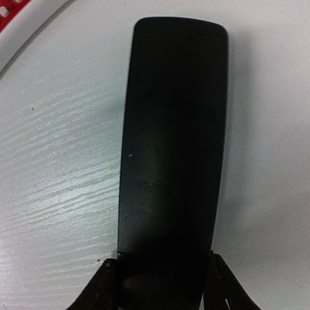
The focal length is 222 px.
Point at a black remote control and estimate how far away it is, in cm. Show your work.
Location: (172, 142)
Edge pixels: (121, 161), (221, 168)
Span in pixels = √((221 - 121)² + (168 - 161)²) = 100 px
Physical span ≈ 3.7 cm
Depth = focal length × physical span / span in pixels = 222 × 3.7 / 100 = 8.2 cm
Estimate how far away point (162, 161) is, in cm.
7.8
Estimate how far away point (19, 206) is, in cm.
9.3
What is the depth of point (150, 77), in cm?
7.6
